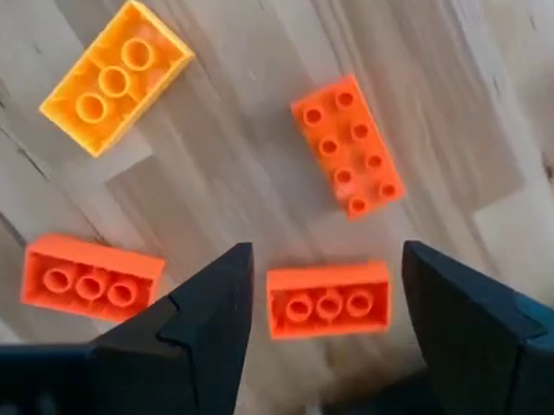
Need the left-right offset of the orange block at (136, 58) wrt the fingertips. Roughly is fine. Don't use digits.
Seventy-nine millimetres left.
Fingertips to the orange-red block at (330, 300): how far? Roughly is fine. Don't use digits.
One hundred twenty-one millimetres.
